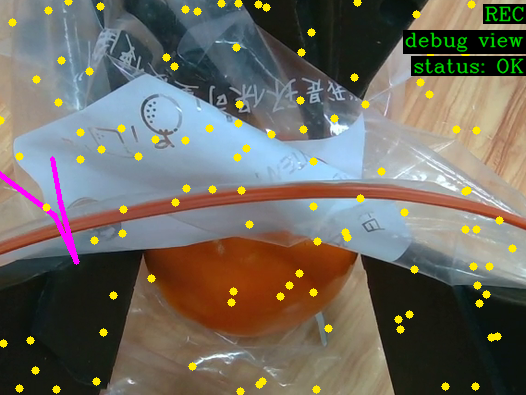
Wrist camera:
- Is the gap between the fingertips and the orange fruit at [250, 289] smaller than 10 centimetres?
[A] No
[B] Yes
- B
